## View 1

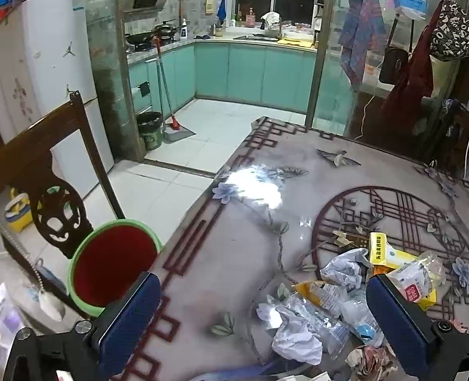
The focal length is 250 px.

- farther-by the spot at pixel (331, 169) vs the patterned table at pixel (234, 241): 16.5 cm
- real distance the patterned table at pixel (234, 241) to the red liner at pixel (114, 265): 39.8 cm
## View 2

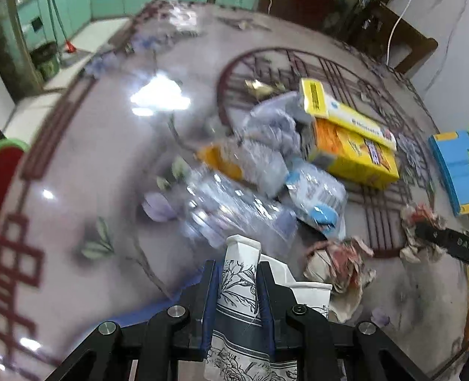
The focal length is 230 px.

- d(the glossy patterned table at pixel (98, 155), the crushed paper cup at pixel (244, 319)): 21.7 cm
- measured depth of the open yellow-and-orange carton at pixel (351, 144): 24.6 cm
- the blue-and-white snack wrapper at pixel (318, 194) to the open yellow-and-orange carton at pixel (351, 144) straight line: 9.1 cm
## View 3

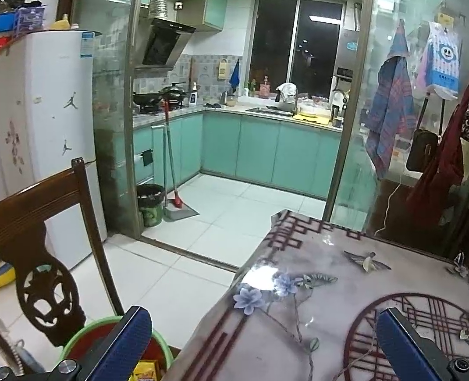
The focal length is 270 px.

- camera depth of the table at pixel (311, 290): 50.6 cm
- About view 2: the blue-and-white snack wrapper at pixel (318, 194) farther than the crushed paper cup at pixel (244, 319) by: 12.6 cm
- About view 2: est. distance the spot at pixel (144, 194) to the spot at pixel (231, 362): 16.8 cm
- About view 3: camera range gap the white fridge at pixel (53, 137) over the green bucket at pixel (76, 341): 80.2 cm
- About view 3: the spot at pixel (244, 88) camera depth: 320.1 cm
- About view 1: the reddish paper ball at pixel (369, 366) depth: 21.8 cm
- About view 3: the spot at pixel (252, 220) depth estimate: 222.1 cm
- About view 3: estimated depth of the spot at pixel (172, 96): 260.8 cm
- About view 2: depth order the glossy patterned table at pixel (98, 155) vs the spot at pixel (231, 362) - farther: the glossy patterned table at pixel (98, 155)
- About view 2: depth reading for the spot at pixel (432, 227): 19.7 cm
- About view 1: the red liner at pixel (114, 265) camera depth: 60.5 cm
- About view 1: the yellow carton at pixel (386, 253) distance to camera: 34.3 cm
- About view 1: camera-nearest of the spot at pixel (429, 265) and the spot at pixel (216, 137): the spot at pixel (429, 265)
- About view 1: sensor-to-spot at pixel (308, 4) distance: 225.7 cm
